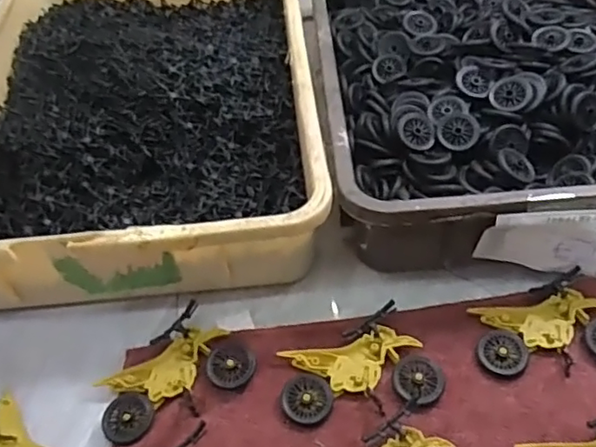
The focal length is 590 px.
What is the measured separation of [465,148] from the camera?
1.766ft

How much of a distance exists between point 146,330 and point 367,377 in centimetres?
19.0

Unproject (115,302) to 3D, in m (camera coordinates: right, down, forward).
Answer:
(-0.160, 0.069, 0.524)

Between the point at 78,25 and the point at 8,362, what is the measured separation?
0.419 metres

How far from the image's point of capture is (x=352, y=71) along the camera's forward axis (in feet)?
2.136

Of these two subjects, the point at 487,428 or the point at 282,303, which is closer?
the point at 487,428

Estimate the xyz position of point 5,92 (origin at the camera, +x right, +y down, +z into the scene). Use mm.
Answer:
(-324, -145, 659)

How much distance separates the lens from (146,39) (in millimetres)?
678

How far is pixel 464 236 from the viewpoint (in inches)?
19.29

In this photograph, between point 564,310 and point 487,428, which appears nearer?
point 487,428

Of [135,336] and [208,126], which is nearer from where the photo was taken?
[135,336]

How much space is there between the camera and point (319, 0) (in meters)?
0.678

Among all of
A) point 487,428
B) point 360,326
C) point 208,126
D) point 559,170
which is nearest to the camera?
point 487,428

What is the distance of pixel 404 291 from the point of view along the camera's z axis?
1.684ft

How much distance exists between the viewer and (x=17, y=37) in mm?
713

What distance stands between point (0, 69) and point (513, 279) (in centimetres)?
58.2

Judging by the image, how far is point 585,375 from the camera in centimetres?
44.6

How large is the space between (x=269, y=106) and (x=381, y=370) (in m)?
0.302

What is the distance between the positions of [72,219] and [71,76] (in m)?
0.183

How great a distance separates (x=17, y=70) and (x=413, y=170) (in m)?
0.468

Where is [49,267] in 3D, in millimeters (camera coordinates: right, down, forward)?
(-201, 35, 481)

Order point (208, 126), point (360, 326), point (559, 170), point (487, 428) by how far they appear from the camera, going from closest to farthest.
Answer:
point (487, 428), point (360, 326), point (559, 170), point (208, 126)

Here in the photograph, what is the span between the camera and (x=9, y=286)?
48.7 cm
